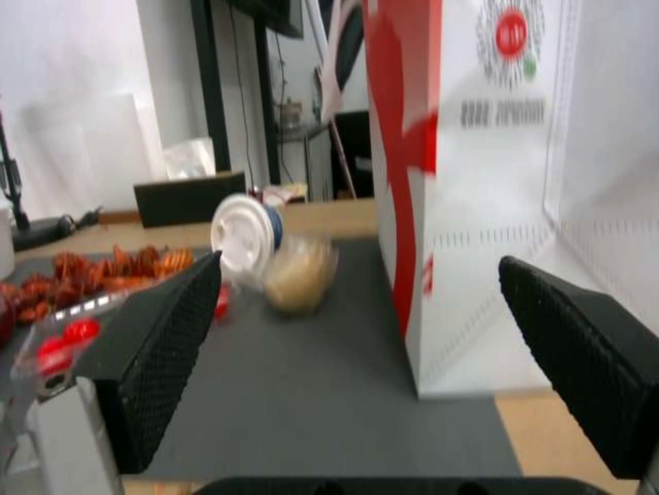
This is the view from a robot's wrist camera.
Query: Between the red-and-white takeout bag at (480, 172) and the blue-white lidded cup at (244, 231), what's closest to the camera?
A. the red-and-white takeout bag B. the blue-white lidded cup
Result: A.
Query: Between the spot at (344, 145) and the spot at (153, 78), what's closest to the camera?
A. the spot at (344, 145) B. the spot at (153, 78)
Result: B.
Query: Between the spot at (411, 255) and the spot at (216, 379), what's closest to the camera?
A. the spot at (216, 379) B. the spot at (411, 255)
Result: B.
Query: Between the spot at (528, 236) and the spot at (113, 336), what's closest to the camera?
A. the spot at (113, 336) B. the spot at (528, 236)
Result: A.
